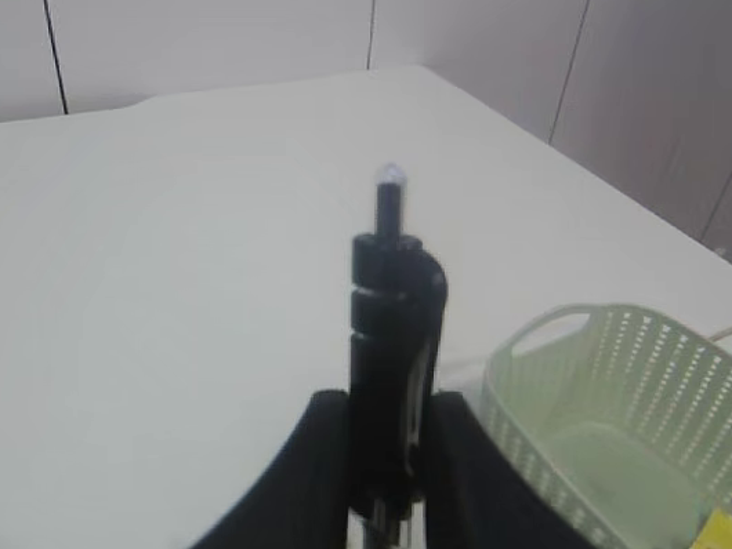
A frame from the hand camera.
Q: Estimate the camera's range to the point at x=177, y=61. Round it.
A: Approximately 32 inches
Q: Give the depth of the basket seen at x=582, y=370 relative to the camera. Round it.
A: Approximately 18 inches
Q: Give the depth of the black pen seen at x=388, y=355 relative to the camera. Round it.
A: Approximately 4 inches
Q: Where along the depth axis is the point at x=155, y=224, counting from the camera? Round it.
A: Approximately 24 inches
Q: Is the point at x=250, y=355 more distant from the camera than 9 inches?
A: Yep
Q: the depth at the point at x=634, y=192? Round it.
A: Approximately 57 inches
